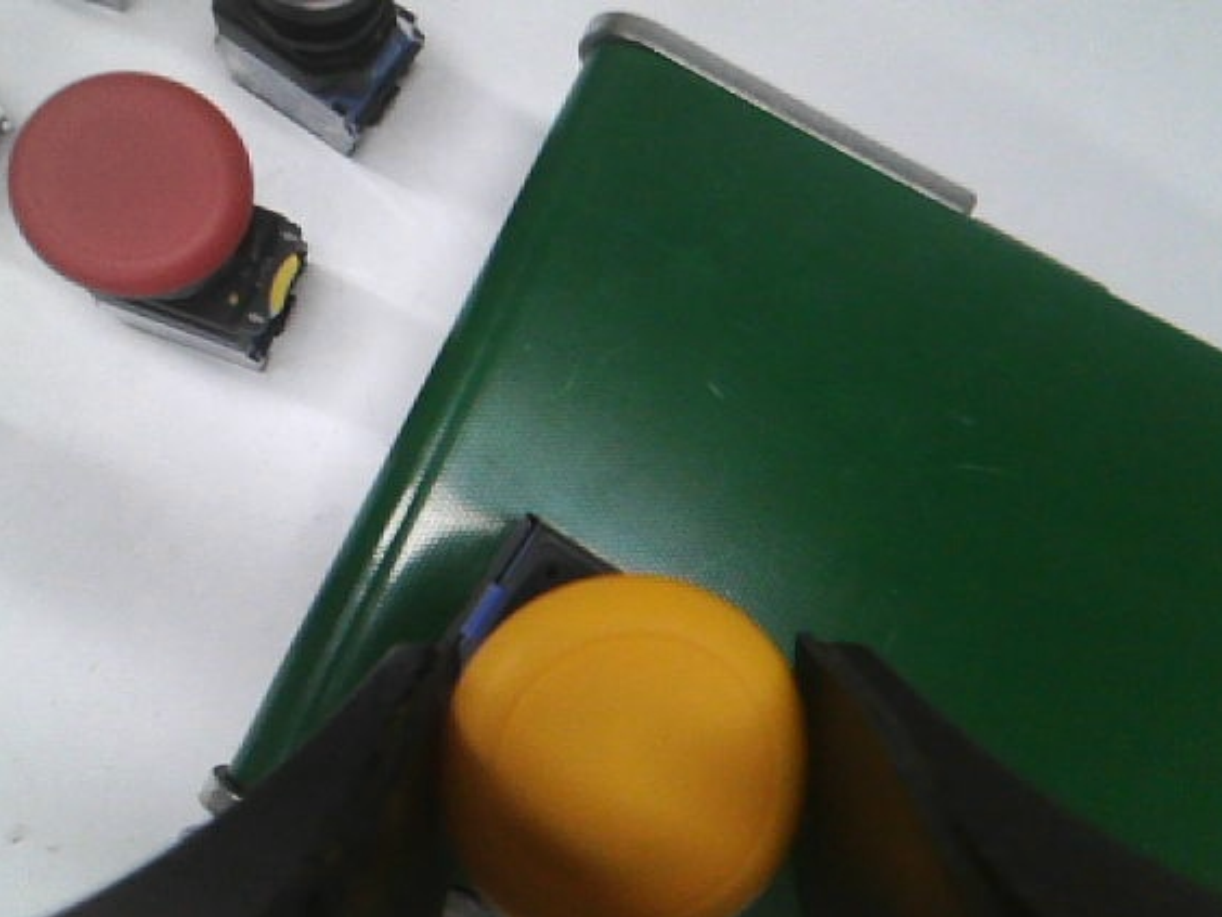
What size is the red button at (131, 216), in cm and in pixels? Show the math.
Actual size ~ 3.7 cm
Edge pixels: (131, 72), (131, 295)
Size in the image = 295 - 72 = 223 px
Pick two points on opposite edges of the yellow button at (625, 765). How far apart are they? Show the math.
Actual size ~ 3.8 cm
Edge pixels: (445, 765), (804, 765)
Size in the image = 804 - 445 = 359 px
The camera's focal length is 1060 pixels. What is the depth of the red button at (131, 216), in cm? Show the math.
Distance from the camera = focal length * actual size / size in the image = 1060 * 3.7 / 223 = 17.6 cm
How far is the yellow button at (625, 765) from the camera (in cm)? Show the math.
Distance from the camera = focal length * actual size / size in the image = 1060 * 3.8 / 359 = 11.2 cm
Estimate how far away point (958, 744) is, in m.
0.096
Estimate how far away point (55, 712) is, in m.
0.234
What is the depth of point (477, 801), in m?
0.109
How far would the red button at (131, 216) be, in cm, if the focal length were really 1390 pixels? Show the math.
Distance from the camera = focal length * actual size / size in the image = 1390 * 3.7 / 223 = 23.1 cm
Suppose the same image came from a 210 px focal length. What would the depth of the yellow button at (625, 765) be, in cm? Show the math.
Distance from the camera = focal length * actual size / size in the image = 210 * 3.8 / 359 = 2.2 cm
